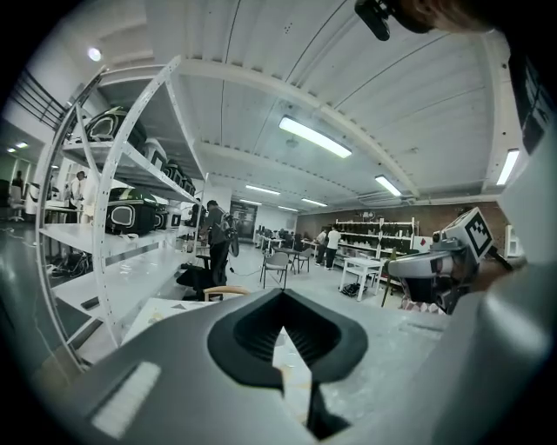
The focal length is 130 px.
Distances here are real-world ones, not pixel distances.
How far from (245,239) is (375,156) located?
4.526 m

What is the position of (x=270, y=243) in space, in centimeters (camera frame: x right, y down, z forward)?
(-33.5, 71.3, 468.9)

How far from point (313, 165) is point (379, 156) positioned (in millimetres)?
1527

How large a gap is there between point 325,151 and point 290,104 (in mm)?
1227

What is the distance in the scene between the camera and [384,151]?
180.6 cm

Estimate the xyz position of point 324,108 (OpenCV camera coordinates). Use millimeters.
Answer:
(551, -1438, 1264)

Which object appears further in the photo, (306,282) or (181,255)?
(306,282)

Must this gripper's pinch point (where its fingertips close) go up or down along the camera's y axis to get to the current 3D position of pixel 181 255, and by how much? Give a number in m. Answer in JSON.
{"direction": "down", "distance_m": 0.379}

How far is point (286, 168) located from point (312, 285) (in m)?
2.937

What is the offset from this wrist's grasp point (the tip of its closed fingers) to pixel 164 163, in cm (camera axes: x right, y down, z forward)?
(-92.5, -53.5, 68.0)

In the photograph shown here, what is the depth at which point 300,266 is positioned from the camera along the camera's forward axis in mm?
4154

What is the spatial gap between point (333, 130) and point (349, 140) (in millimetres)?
356

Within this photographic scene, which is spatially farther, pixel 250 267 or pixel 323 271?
pixel 323 271

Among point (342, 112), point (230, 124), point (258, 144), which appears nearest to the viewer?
point (342, 112)

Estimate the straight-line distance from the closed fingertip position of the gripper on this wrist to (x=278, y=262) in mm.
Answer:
2408

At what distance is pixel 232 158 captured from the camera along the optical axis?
9.294ft

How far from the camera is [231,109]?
1.562 meters

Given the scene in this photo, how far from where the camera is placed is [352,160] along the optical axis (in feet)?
7.957

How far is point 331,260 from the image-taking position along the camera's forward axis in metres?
4.332

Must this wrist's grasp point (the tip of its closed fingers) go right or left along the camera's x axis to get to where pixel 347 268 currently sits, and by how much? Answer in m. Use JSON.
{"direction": "right", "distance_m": 1.457}

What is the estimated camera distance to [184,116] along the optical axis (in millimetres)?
1356

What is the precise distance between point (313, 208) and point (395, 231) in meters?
2.919

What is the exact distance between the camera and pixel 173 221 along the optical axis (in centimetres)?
125.3

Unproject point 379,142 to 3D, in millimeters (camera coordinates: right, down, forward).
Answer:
(1692, -1375, 1687)

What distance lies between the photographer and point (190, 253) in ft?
5.832

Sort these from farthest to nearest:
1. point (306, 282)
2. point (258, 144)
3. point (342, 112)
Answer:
point (306, 282) > point (258, 144) > point (342, 112)

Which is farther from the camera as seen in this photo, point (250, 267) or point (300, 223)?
point (300, 223)
